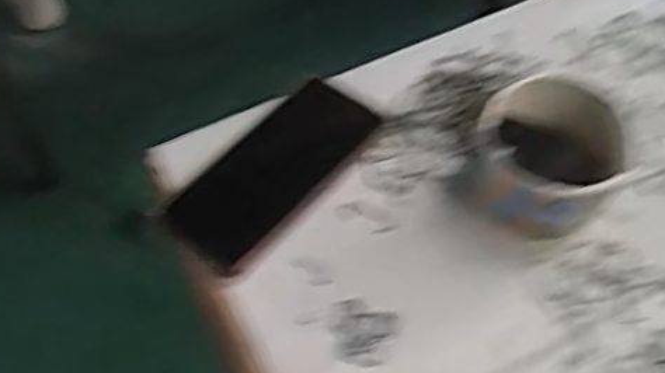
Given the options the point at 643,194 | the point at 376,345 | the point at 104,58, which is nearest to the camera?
the point at 376,345

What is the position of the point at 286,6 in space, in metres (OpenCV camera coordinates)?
(-0.095, -0.377, 1.730)

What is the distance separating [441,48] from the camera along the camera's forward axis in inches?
25.43

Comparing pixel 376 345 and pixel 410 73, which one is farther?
pixel 410 73

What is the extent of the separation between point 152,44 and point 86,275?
1.637ft

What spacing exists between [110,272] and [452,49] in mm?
1071

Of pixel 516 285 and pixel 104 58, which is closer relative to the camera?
pixel 516 285

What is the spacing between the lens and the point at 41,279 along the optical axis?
5.102 ft

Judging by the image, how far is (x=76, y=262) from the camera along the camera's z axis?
156.2 centimetres

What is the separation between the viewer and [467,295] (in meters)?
0.534

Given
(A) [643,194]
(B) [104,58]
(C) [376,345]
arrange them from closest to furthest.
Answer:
(C) [376,345], (A) [643,194], (B) [104,58]

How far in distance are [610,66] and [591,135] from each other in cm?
14.5

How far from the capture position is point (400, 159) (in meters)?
0.588

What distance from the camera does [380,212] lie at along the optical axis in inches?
22.20

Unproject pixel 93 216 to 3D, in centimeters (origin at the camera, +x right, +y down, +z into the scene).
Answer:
(-45.4, 5.7, 156.9)

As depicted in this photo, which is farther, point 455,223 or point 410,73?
point 410,73

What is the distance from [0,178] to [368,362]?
49.23 inches

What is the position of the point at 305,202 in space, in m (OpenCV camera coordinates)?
(-0.019, 0.011, 0.562)

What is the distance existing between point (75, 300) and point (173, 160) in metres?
1.048

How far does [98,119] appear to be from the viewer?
5.174ft

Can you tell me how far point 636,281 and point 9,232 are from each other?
4.314ft

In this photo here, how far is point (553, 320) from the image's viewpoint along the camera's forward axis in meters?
0.522

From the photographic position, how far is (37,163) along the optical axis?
1.571m
